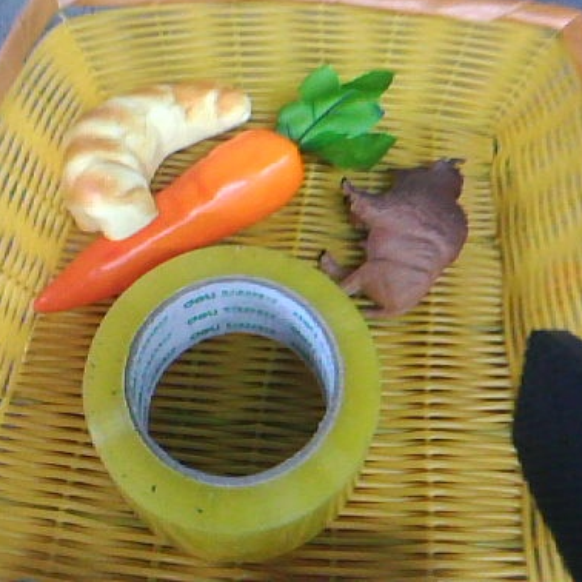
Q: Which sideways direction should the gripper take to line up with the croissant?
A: left
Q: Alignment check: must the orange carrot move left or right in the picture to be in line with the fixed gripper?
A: right
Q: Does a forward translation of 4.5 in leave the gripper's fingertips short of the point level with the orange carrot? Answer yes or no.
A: yes
